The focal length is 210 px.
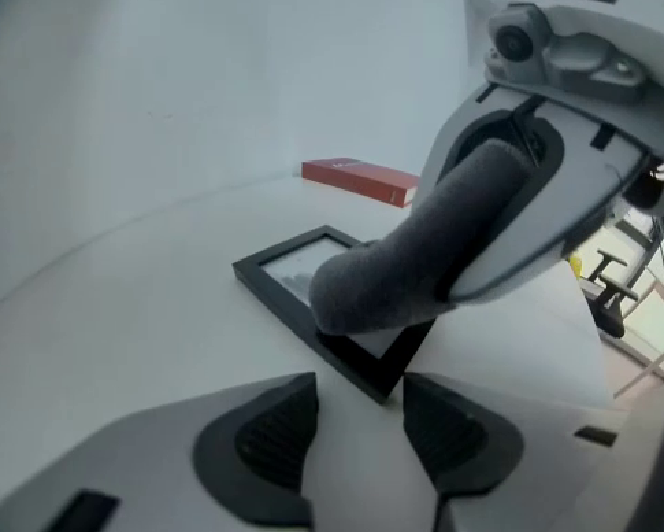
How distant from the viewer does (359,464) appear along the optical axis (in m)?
0.07

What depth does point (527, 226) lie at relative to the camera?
5.9cm

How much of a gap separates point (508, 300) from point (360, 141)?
59.8 centimetres

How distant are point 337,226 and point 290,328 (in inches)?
6.43

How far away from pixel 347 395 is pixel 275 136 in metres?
0.46

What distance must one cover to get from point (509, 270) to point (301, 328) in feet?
0.38

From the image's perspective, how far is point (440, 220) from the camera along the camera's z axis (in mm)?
78

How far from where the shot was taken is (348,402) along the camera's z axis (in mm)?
99

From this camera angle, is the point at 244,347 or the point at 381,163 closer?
the point at 244,347

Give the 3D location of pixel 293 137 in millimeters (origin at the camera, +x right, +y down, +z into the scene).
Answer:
(-89, -283, 420)

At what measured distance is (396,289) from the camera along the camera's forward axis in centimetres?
8.7

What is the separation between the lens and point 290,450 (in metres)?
0.08

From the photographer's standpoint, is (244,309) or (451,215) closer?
(451,215)

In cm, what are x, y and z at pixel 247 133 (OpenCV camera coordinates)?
(-16.4, -24.7, 34.6)

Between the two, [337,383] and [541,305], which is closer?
[337,383]

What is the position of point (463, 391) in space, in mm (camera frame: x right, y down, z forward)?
(58, 57, 73)

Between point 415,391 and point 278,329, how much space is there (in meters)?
0.09

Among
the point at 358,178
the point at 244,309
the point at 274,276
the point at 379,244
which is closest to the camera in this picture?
the point at 379,244

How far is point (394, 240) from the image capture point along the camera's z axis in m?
0.09

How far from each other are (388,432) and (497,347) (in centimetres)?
10.8

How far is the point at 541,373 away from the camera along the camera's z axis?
3.87 inches

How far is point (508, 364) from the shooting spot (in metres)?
0.11

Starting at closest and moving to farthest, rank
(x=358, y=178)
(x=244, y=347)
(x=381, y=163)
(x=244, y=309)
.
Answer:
(x=244, y=347)
(x=244, y=309)
(x=358, y=178)
(x=381, y=163)
